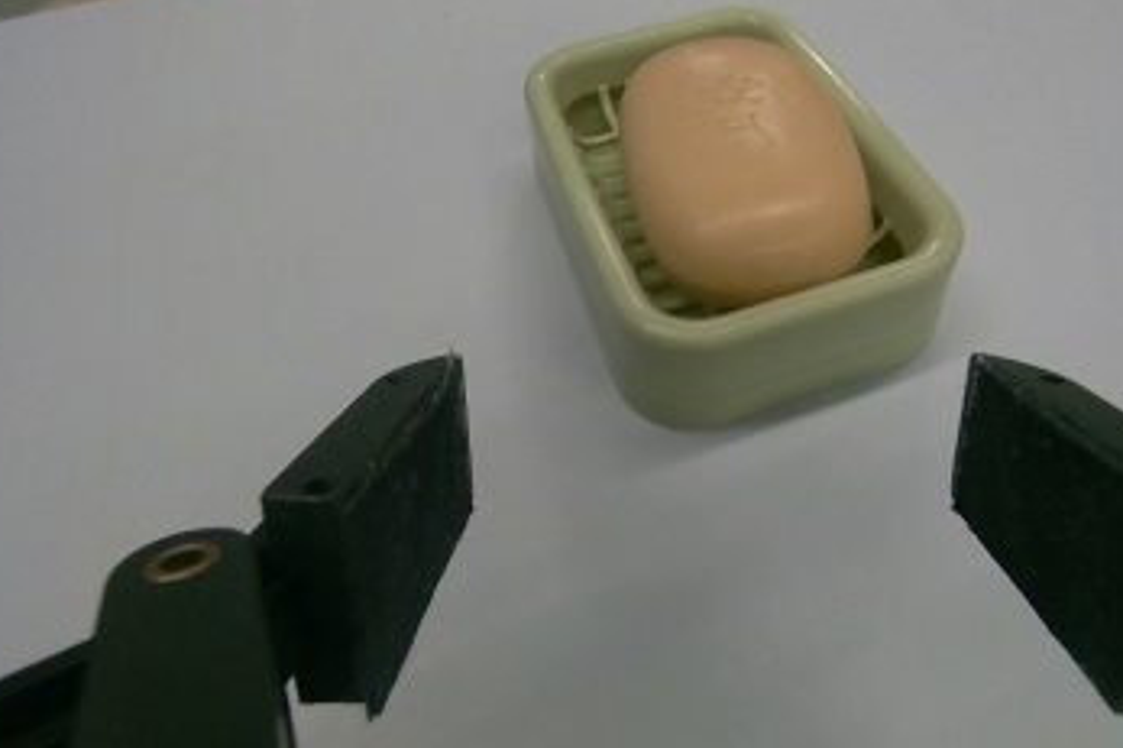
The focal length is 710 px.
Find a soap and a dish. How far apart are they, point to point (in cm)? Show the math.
Soap: pixel (745, 150), depth ≈ 16.6 cm
Dish: pixel (762, 361), depth ≈ 15.8 cm
Gap across the image ≈ 5.0 cm
Depth gap = 16.6 - 15.8 = 0.8 cm
Total distance = sqrt(gap across the image^2 + depth gap^2) = sqrt(5.0^2 + 0.8^2) = 5.1 cm
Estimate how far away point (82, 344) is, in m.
0.204
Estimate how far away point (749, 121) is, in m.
0.170
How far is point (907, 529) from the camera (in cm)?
15.4
